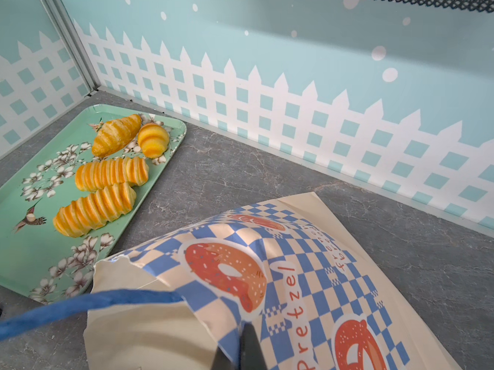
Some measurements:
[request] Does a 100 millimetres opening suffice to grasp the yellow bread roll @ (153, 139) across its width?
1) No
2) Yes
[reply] 2
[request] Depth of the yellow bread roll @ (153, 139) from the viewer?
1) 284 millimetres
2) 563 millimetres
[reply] 2
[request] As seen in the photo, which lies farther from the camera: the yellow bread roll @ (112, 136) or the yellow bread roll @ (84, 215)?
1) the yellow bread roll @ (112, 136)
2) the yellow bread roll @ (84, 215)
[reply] 1
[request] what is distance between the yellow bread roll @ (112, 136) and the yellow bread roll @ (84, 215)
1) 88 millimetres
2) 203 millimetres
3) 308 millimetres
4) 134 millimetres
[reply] 2
